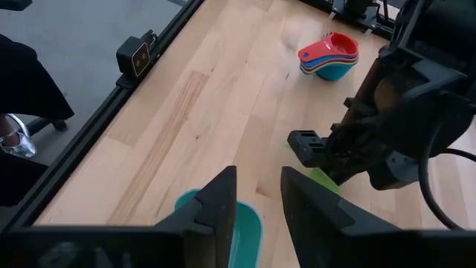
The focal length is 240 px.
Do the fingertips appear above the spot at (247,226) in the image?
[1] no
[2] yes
[2]
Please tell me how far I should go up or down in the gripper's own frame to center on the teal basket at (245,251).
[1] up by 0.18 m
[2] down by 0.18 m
[2]
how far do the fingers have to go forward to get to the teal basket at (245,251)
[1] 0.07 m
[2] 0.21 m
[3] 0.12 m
[3]
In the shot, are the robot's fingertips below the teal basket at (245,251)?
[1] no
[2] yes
[1]
